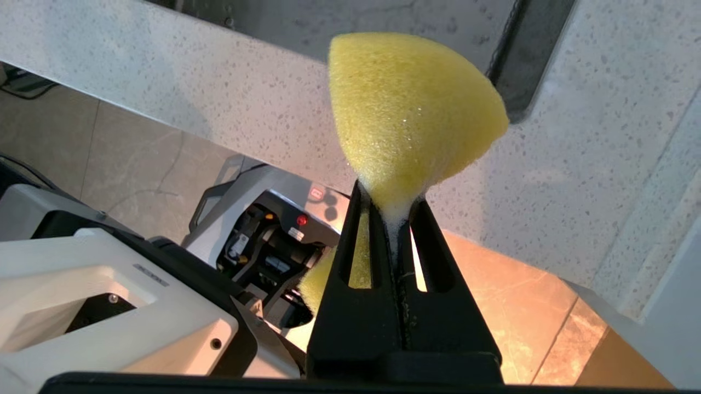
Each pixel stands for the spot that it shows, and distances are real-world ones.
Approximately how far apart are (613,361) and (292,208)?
3.708 ft

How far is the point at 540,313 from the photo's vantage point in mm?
1189

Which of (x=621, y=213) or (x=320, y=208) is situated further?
(x=320, y=208)

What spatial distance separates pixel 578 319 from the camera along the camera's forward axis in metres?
1.174

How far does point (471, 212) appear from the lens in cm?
30.1

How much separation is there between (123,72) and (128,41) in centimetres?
3.0

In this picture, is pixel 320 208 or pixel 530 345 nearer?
pixel 320 208

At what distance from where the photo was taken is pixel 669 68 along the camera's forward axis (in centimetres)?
25.9

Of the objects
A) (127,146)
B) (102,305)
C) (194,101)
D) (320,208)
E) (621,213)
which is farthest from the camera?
(127,146)

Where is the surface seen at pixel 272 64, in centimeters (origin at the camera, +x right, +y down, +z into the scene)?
(-6.9, -11.8, 31.1)

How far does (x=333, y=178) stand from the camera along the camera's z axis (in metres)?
0.318

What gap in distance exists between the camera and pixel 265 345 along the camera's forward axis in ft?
1.252

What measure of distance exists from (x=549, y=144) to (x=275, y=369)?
33.8 cm

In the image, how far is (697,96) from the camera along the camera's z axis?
10.09 inches

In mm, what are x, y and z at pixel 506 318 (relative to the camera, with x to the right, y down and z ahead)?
(538, 413, 1208)

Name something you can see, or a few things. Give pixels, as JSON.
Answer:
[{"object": "sponge", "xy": [411, 115]}]

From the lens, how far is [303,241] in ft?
3.421

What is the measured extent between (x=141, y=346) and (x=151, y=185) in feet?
4.274
